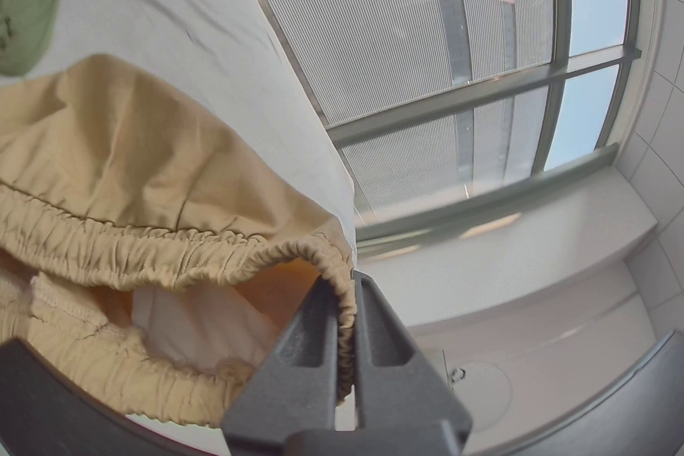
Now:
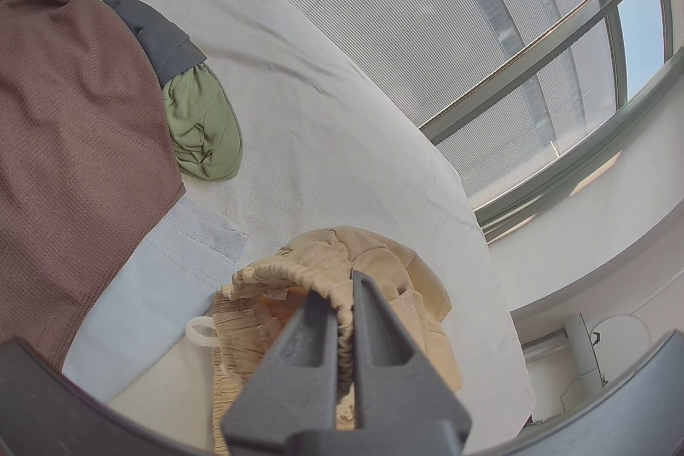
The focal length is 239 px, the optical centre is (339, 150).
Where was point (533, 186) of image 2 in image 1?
[427, 220]
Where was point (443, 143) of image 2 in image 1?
[349, 148]
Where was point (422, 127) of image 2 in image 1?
[330, 127]
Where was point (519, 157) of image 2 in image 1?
[421, 189]
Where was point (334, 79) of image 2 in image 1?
[227, 38]
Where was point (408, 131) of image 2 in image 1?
[305, 123]
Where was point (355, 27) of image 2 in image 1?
[293, 5]
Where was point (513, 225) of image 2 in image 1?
[398, 252]
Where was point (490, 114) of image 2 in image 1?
[402, 138]
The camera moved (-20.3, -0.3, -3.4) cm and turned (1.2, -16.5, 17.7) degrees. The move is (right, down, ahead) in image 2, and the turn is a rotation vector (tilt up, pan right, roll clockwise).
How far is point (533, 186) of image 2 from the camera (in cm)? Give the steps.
In image 1: (427, 220)
Lens distortion: too large to triangulate
Depth by eye ≈ 159.9 cm
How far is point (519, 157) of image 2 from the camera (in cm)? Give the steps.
In image 1: (421, 189)
Lens distortion: too large to triangulate
Depth by eye ≈ 161.4 cm
